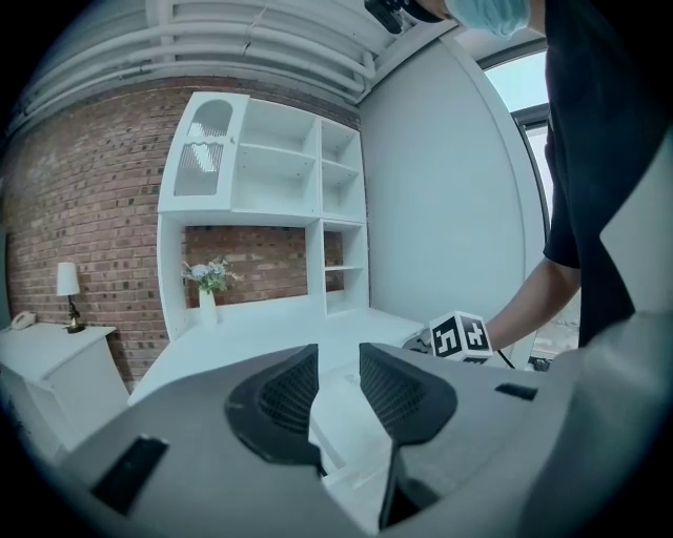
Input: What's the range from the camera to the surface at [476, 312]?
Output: 0.680 m
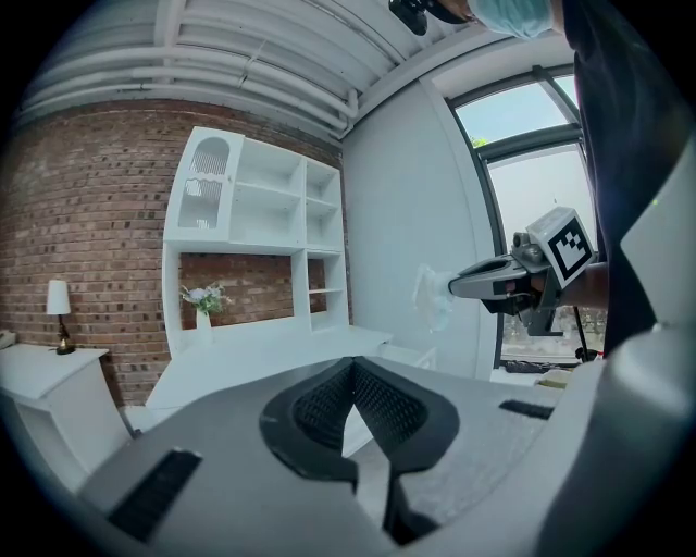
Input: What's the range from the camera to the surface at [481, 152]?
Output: 0.845 m
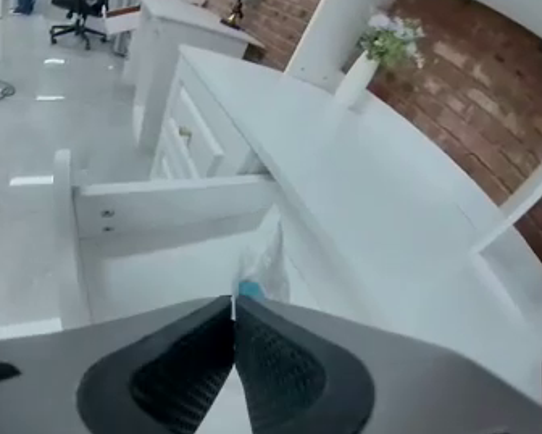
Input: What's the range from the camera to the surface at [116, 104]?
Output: 1.365 m
